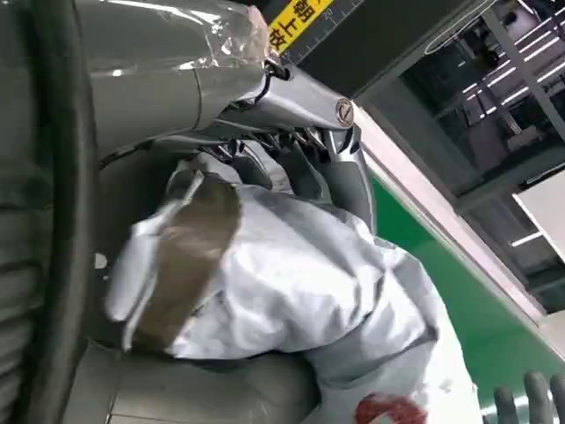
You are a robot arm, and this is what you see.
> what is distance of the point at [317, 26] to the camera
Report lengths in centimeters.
About 30.8 cm
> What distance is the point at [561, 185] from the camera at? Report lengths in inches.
About 87.5 in
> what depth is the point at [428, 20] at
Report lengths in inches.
About 11.1 in
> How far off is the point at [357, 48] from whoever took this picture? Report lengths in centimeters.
About 31.2 cm
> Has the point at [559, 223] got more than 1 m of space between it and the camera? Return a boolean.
True
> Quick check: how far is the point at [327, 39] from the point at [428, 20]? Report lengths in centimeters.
About 8.2 cm
